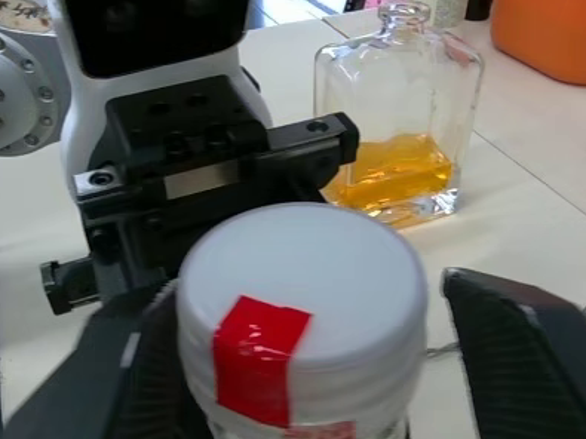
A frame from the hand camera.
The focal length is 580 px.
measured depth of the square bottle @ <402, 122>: 353 millimeters.
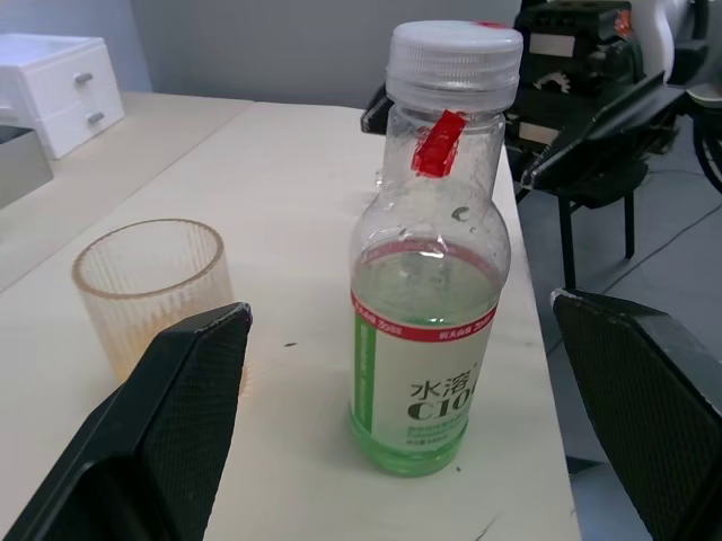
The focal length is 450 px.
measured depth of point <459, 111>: 132 millimeters.
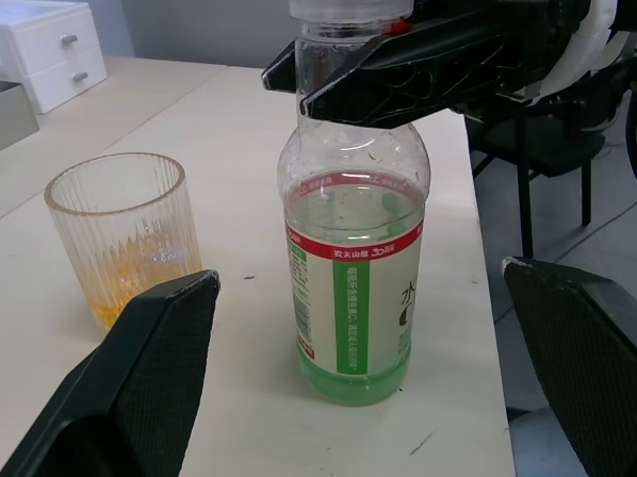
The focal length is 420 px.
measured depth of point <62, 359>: 243 millimeters.
